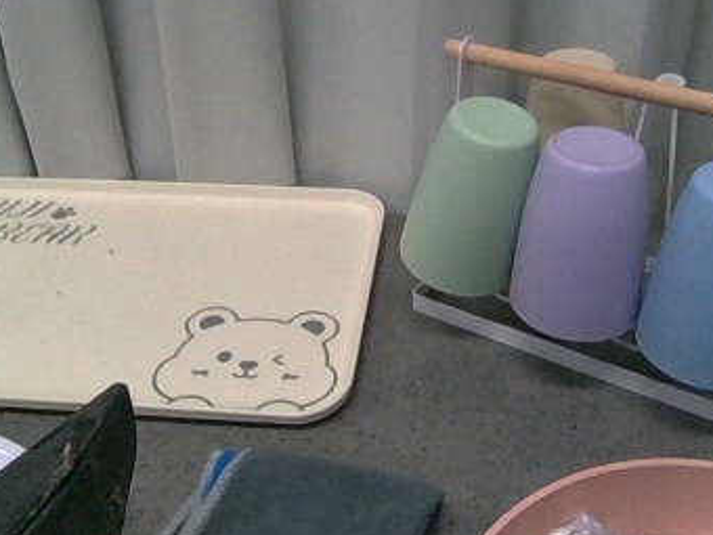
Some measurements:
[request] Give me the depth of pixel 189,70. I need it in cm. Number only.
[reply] 65.6
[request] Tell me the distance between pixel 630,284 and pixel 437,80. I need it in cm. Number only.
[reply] 24.8
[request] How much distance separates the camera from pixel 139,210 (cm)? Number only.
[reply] 71.5
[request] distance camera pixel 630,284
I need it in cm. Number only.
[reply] 46.3
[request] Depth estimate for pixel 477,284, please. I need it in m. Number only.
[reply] 0.514
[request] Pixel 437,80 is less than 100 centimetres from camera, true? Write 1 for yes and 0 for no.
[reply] 1
